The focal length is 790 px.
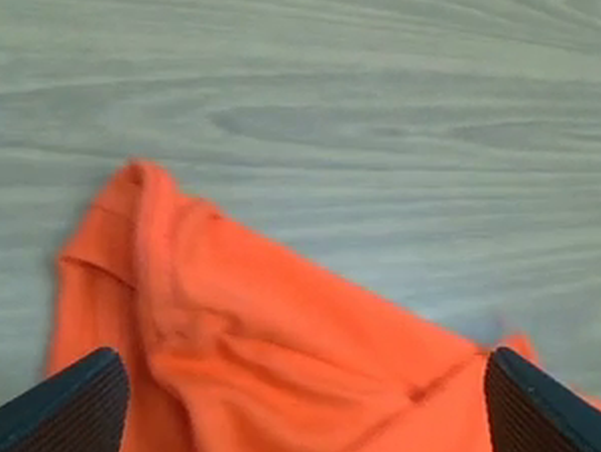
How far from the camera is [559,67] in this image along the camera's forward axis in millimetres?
403

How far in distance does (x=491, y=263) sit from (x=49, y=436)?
0.269 meters

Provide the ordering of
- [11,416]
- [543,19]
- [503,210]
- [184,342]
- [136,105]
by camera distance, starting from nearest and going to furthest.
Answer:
1. [11,416]
2. [184,342]
3. [136,105]
4. [503,210]
5. [543,19]

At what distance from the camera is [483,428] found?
315 mm

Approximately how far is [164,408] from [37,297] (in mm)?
56

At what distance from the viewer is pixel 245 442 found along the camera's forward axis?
0.274 metres

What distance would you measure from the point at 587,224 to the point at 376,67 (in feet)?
0.439

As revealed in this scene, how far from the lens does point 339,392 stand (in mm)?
291

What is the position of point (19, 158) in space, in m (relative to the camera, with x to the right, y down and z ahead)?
(-0.095, -0.022, 0.271)

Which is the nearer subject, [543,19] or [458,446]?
[458,446]

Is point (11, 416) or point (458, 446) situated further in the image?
point (458, 446)

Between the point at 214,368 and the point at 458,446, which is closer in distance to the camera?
the point at 214,368

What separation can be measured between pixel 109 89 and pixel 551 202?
0.697 feet

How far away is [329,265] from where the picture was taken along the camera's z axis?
0.314 meters

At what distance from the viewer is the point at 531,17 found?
0.402 metres

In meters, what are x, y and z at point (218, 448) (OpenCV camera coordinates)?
(-0.028, 0.076, 0.265)

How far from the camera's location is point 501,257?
1.167 feet

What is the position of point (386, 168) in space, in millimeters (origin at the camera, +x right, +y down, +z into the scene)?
(37, -24, 338)

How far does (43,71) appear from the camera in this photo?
0.282m

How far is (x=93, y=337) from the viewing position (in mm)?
265

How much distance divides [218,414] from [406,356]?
0.270 feet

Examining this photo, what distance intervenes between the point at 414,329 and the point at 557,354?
0.285 feet

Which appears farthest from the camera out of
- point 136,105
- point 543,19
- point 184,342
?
point 543,19
